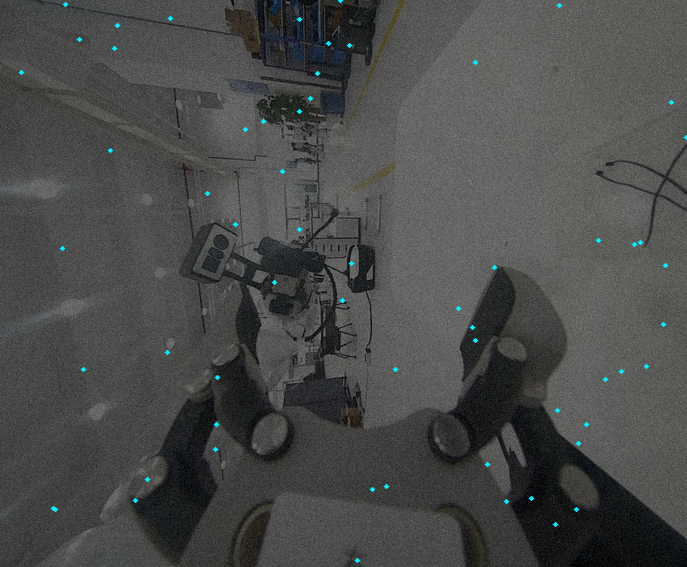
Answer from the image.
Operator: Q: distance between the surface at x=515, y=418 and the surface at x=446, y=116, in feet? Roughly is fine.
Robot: 2 feet
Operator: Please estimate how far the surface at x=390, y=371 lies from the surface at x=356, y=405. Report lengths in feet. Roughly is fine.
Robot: 7 feet
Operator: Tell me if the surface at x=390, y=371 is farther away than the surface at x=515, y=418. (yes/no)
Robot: yes
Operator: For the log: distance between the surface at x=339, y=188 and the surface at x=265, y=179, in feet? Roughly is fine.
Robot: 8 feet
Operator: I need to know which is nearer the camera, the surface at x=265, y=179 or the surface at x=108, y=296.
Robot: the surface at x=108, y=296
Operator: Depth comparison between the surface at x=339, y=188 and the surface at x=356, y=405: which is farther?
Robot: the surface at x=339, y=188
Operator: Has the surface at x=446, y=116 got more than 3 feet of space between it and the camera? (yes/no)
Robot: no
